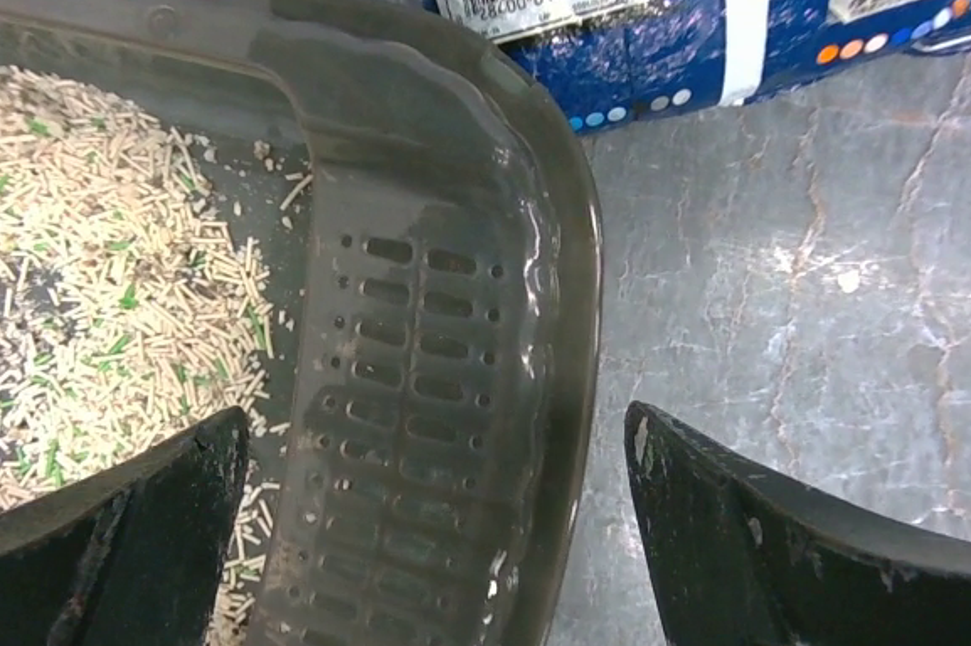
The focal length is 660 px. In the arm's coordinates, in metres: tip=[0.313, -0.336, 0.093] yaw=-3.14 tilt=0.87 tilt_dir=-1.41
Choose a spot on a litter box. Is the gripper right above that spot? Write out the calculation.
Litter box: at (431, 384)
Going straight down, the gripper lands at: (440, 421)
Error right in the image ≈ -0.002 m
Error up in the image ≈ 0.009 m
Image right, in the arm's axes = (cos(yaw), sin(yaw)) = (cos(-3.14), sin(-3.14)) = (-1.000, -0.002)
Image up, in the arm's axes = (-sin(yaw), cos(yaw)) = (0.002, -1.000)
Move = error right · image right + error up · image up = -0.002 · (-1.000, -0.002) + 0.009 · (0.002, -1.000) = (0.002, -0.009) m
New position = tip + move = (0.313, -0.336) + (0.002, -0.009) = (0.315, -0.345) m
Length of the move = √(0.002² + (-0.009)²) = 0.009 m
Lined up (within 0.02 m)? 0.009 < 0.02, so yes
